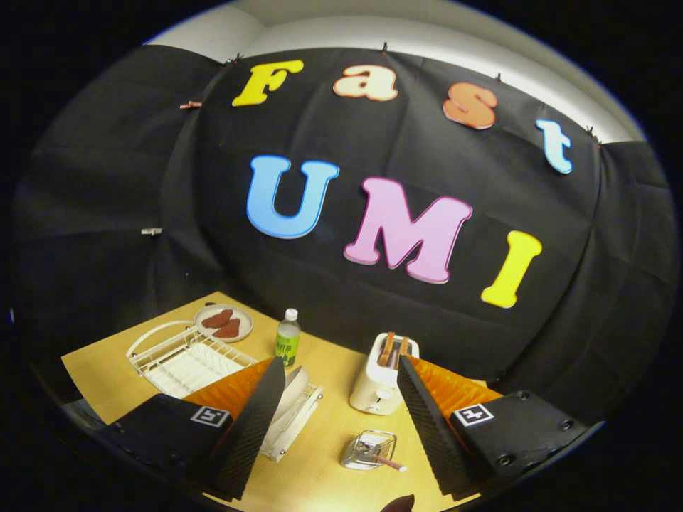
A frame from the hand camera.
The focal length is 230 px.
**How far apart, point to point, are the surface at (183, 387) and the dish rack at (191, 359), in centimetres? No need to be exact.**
11 cm.

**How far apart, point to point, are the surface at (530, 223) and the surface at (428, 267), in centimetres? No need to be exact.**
43 cm.

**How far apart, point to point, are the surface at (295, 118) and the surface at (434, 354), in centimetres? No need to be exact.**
114 cm.

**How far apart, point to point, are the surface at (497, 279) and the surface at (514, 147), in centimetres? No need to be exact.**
55 cm.

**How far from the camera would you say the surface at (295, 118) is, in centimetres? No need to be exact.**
72 cm.

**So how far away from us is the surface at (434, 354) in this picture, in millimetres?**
738 mm.

